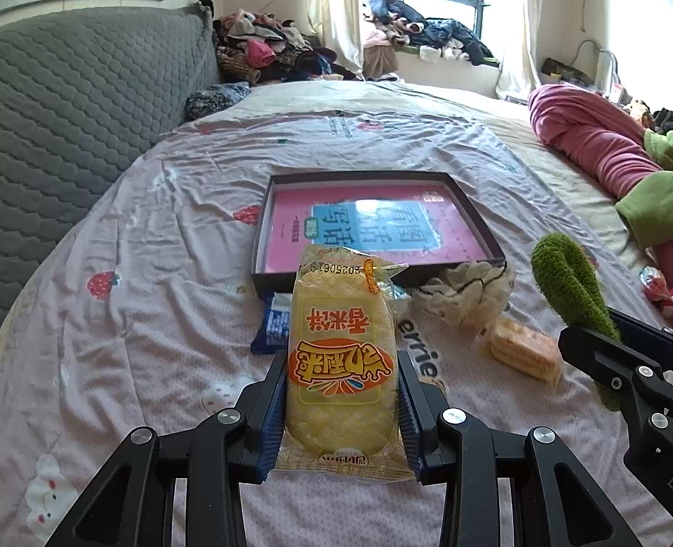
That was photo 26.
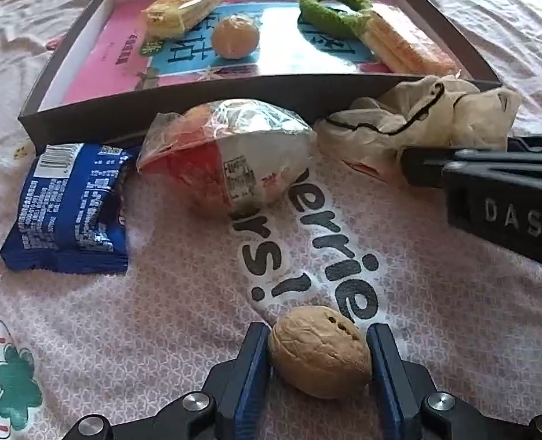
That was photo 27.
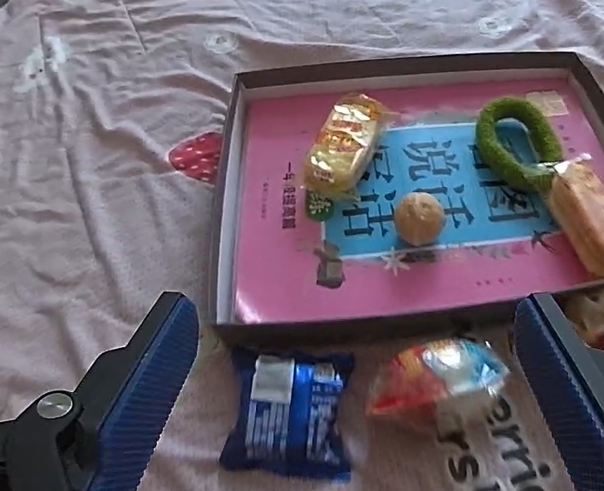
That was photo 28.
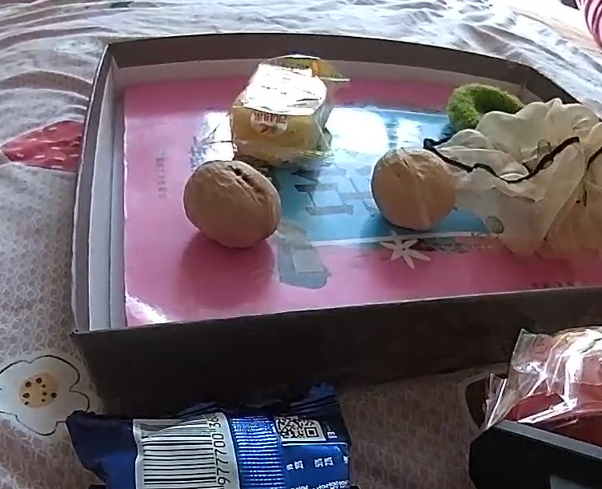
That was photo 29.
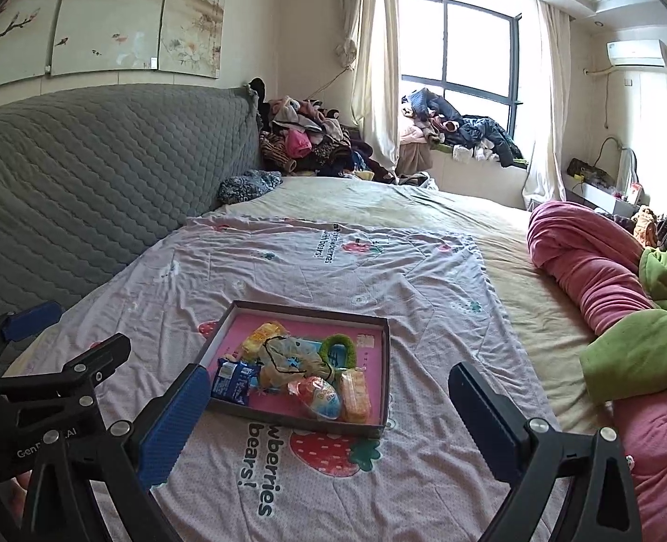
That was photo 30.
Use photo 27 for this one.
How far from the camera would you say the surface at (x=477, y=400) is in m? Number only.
0.106
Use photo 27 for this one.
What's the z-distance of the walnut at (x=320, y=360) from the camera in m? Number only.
0.097
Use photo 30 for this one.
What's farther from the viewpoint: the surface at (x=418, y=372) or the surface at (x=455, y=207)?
surface at (x=455, y=207)
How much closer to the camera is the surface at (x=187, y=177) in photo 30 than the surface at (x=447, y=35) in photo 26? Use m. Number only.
1.098
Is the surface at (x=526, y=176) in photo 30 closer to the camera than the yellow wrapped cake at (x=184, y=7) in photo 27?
Nope
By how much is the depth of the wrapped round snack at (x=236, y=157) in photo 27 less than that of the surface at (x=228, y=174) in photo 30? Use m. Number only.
1.172
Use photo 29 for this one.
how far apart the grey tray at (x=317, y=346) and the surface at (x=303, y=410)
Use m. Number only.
0.017
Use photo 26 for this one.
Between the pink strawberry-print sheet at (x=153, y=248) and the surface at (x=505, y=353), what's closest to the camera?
surface at (x=505, y=353)
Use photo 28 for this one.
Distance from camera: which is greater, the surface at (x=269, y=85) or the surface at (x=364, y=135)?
surface at (x=269, y=85)
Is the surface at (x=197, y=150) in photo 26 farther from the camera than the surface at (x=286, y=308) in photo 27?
Yep
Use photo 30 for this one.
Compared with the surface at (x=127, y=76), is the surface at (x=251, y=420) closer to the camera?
Yep
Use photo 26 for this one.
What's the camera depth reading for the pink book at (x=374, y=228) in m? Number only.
0.430
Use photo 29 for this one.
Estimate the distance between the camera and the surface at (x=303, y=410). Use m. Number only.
0.116
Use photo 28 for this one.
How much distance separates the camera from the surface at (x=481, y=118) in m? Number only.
0.386
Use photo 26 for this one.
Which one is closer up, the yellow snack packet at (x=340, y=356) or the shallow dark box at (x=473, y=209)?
yellow snack packet
